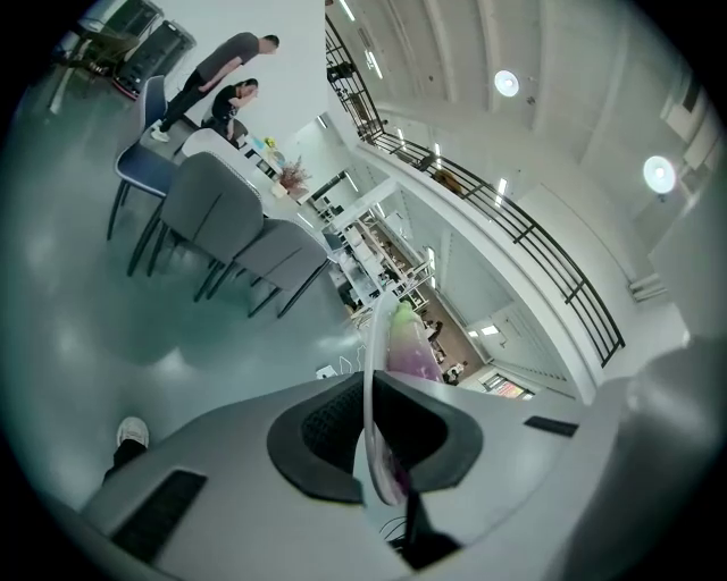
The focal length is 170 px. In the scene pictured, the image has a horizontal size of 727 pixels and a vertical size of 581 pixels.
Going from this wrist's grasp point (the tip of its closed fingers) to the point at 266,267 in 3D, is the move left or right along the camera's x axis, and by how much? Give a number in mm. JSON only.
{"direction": "left", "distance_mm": 554}

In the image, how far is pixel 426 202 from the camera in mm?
3076

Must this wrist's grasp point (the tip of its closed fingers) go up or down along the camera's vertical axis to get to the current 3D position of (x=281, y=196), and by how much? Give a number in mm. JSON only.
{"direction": "up", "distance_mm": 675}

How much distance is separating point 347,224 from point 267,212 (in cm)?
325.4

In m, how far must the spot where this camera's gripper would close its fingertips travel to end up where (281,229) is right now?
0.80

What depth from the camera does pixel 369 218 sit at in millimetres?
3853

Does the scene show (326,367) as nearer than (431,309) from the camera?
Yes

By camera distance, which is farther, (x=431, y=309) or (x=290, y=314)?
(x=431, y=309)

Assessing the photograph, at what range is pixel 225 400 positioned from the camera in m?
0.68

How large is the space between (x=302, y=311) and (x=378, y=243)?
6.831ft

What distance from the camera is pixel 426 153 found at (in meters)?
3.91

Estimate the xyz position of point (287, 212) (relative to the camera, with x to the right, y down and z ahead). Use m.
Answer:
(-0.513, -0.506, 1.016)

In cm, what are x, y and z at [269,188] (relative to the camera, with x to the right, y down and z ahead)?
(-64.1, -67.2, 95.9)

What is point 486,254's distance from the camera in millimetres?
2400

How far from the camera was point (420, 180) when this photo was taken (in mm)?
3162

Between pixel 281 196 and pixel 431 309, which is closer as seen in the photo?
pixel 281 196

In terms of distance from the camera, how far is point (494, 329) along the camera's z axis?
3378 millimetres

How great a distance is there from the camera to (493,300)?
3.52 meters

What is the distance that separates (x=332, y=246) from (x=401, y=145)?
483.0 cm

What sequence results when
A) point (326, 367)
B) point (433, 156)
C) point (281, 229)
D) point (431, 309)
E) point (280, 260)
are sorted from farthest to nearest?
point (431, 309) > point (433, 156) > point (326, 367) > point (280, 260) > point (281, 229)

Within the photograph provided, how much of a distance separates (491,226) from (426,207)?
4.321 feet

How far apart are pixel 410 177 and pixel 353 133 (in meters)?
2.68

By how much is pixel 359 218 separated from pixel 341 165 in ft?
11.28

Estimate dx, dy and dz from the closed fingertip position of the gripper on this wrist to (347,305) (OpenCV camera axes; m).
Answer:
(-0.384, 0.271, 3.249)

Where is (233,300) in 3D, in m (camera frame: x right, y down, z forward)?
(-1.022, 0.083, 1.131)

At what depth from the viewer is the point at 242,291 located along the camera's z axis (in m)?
1.26

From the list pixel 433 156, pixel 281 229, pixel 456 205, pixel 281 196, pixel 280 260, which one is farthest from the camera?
pixel 433 156
